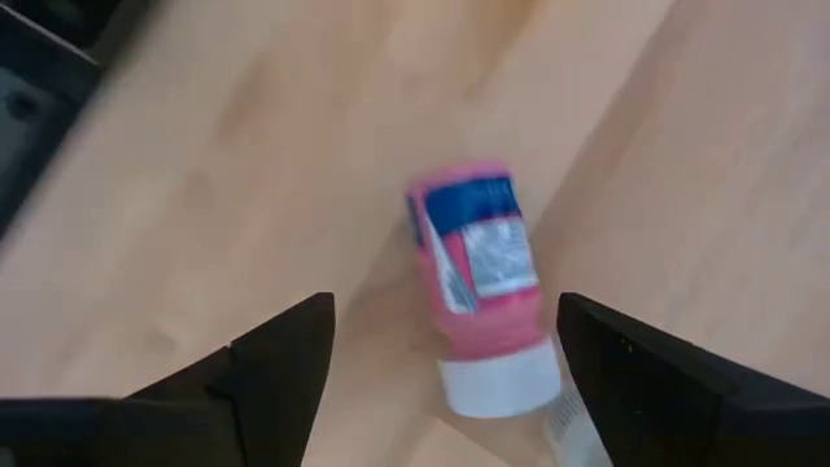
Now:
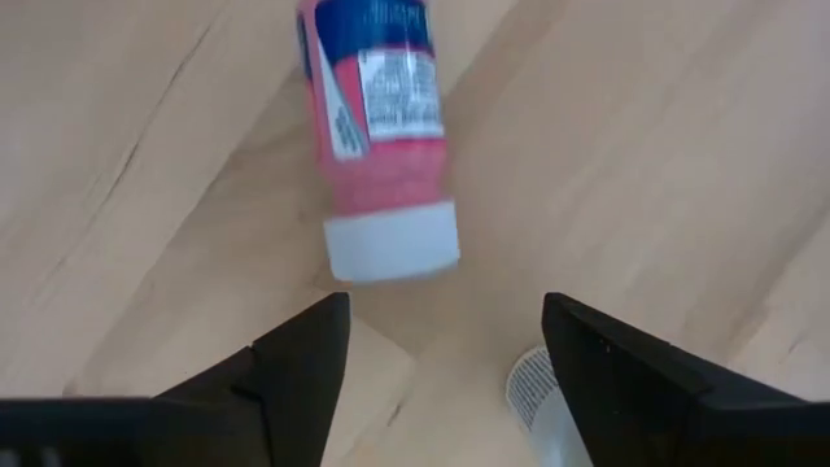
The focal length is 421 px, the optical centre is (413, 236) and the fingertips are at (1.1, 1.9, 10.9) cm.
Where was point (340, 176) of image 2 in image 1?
[455, 327]
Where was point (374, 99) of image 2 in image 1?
[478, 264]
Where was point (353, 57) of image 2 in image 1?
[458, 231]
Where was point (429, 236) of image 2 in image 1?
[533, 375]
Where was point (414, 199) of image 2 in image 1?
[517, 341]
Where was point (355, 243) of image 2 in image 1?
[471, 383]
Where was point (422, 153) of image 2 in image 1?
[521, 302]
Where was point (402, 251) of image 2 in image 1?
[510, 390]
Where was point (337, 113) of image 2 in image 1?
[449, 277]
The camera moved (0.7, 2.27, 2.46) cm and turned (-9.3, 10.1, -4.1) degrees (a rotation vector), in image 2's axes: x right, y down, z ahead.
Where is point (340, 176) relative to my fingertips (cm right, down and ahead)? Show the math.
Same point in image 1: (455, 327)
Lens distortion: small
Corrected for the turn = (455, 327) rotated by (9.3, -10.1, 4.1) degrees = (376, 257)
Disparity in y = 257 − 176 = 81 px
Pixels from centre = 257 − 236 = 21 px
Depth = (focal length × move down − pixels from centre × move ahead) ÷ disparity = (421 × 2.27 − 21 × 2.46) ÷ 81 = (955.67 − 51.66) ÷ 81 = 904.01 ÷ 81 = 11.2 cm
Right of the camera = (x − centre x) × depth ÷ focal length = (340 − 413) × 11.2 ÷ 421 = -1.9 cm
Down from the camera = (y − centre y) × depth ÷ focal length = (176 − 236) × 11.2 ÷ 421 = -1.6 cm
From the fingertips = (right, down, depth) − fingertips = (-1.9, -1.6, 11.2) − (1.1, 1.9, 10.9) = (-3.0, -3.5, 0.3) cm
If I closed now, would that point be between the fingertips? no
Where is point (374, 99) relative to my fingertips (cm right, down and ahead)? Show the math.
Same point in image 1: (478, 264)
Lens distortion: small
Corrected for the turn = (478, 264) rotated by (9.3, -10.1, 4.1) degrees = (404, 197)
Disparity in y = 197 − 99 = 98 px
Pixels from centre = 197 − 236 = -39 px
Depth = (focal length × move down − pixels from centre × move ahead) ÷ disparity = (421 × 2.27 − (-39) × 2.46) ÷ 98 = (955.67 − (-95.94)) ÷ 98 = 1051.61 ÷ 98 = 10.7 cm
Right of the camera = (x − centre x) × depth ÷ focal length = (374 − 413) × 10.7 ÷ 421 = -1.0 cm
Down from the camera = (y − centre y) × depth ÷ focal length = (99 − 236) × 10.7 ÷ 421 = -3.5 cm
From the fingertips = (right, down, depth) − fingertips = (-1.0, -3.5, 10.7) − (1.1, 1.9, 10.9) = (-2.1, -5.4, -0.2) cm
If I closed now, would that point be between the fingertips? no
